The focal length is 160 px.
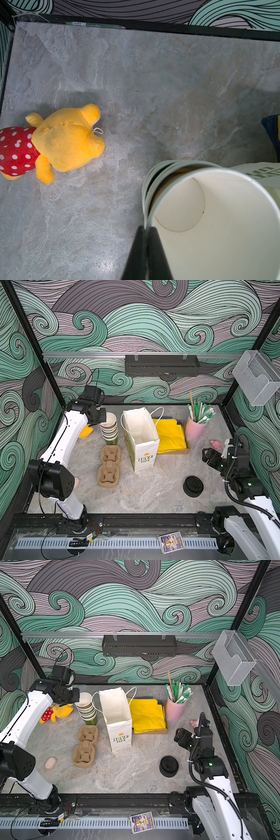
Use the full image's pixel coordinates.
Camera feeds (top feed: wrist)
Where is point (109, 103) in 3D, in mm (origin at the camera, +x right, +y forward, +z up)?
(-68, 355, 76)

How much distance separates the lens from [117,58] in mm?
370

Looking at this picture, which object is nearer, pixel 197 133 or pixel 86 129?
pixel 86 129

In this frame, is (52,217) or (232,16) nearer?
(52,217)

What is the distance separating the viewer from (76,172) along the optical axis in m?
0.336

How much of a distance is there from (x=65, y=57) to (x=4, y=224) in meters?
0.358

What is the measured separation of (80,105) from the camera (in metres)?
0.355

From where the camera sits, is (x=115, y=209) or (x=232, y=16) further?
(x=232, y=16)

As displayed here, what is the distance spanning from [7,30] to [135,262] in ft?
1.916

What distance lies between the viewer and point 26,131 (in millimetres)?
281

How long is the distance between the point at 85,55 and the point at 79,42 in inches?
1.35

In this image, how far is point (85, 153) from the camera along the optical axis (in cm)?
27.2

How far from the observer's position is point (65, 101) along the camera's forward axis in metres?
0.357

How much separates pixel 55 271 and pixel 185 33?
0.569 metres

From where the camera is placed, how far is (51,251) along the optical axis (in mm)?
315

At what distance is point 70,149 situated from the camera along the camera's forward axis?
0.265m

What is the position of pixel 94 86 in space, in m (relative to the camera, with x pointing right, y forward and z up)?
(-0.102, 0.361, 0.113)
